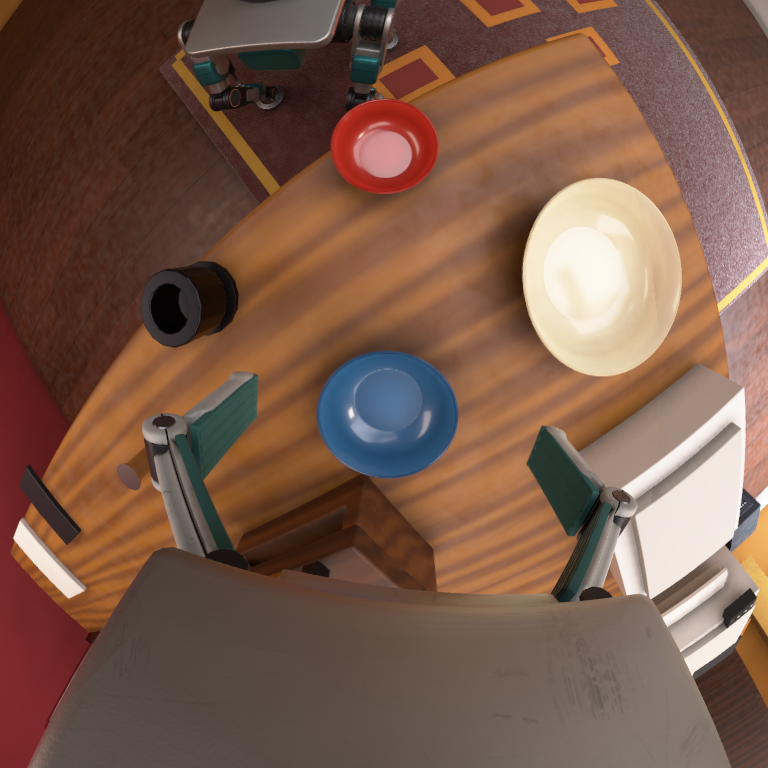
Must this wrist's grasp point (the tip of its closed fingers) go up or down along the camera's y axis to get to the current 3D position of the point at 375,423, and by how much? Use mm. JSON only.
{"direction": "down", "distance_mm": 22}

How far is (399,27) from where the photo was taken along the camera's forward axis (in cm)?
72.8

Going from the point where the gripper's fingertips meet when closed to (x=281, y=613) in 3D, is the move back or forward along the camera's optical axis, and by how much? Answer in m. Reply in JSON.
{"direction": "back", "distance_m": 0.131}

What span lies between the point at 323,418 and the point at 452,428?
0.397 ft

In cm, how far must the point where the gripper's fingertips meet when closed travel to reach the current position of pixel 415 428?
19.6

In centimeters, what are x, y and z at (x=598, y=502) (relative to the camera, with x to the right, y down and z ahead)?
(8.5, 4.7, 11.5)

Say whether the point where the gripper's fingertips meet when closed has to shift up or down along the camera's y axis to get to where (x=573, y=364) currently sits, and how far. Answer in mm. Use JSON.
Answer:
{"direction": "up", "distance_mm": 36}

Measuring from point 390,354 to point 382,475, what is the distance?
0.120 metres

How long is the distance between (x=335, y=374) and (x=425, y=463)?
0.124m

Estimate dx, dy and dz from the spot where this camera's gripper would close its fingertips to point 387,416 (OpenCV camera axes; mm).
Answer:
(-4, 15, 192)

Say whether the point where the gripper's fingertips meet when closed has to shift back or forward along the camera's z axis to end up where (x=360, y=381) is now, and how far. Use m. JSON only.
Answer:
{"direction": "forward", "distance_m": 0.180}

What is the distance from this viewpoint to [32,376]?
1209 mm

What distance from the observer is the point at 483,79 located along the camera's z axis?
242mm

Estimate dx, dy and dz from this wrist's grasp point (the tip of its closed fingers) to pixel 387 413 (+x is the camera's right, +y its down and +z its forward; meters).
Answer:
(-0.004, 0.012, 0.191)

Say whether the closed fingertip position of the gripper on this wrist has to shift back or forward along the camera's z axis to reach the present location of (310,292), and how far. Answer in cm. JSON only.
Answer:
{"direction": "forward", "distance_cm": 15.6}

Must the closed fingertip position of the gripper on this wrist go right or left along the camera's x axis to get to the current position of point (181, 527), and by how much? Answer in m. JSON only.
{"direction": "left", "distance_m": 0.061}

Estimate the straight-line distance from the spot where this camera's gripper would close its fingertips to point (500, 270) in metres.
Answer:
0.217

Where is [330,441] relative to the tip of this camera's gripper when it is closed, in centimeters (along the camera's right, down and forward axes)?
(-5.9, 3.6, 16.2)

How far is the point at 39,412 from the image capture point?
46.59 inches

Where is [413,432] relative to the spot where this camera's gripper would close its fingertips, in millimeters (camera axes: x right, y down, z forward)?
(23, 32, 193)
